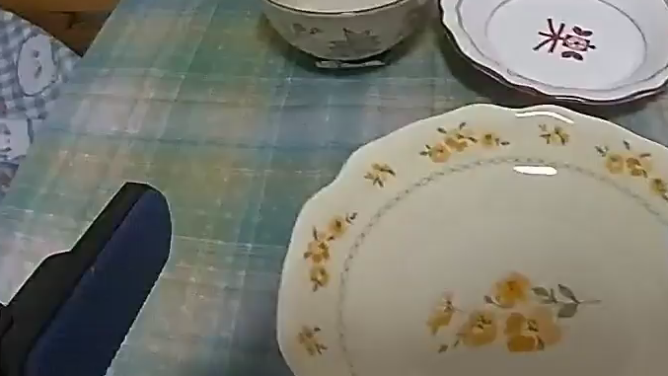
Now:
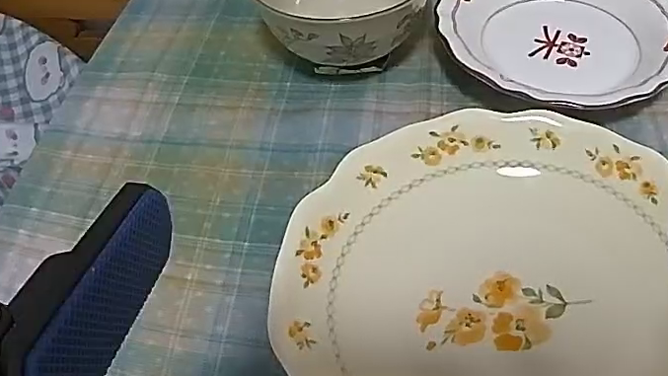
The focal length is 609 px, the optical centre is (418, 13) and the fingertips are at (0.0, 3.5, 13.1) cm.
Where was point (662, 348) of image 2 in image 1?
out of view
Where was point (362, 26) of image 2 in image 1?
[367, 19]
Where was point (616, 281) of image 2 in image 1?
[628, 281]
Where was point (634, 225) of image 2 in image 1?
[646, 223]
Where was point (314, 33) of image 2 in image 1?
[317, 27]
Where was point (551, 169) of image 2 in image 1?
[560, 166]
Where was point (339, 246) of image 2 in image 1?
[346, 248]
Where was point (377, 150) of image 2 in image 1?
[384, 148]
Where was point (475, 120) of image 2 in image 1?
[483, 116]
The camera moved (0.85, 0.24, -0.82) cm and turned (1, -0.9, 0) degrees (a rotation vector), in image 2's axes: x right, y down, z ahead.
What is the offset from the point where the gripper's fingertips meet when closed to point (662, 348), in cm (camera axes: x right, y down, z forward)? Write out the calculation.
Match in image 1: out of view, so can't triangulate
Depth by eye ≈ 23.1 cm
Right of the camera ≈ 11.1 cm
Down from the camera ≈ 15.3 cm
From the fingertips = (right, down, depth) - fingertips = (11.1, 15.3, 23.1) - (0.0, 3.5, 13.1) = (11.1, 11.8, 10.0) cm
Between the fingers? no
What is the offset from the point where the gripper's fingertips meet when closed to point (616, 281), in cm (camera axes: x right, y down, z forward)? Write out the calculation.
Match in image 1: (628, 281)
Lens distortion: too large to triangulate
Depth by eye ≈ 26.6 cm
Right of the camera ≈ 9.7 cm
Down from the camera ≈ 13.1 cm
From the fingertips = (right, down, depth) - fingertips = (9.7, 13.1, 26.6) - (0.0, 3.5, 13.1) = (9.7, 9.6, 13.5) cm
Between the fingers? no
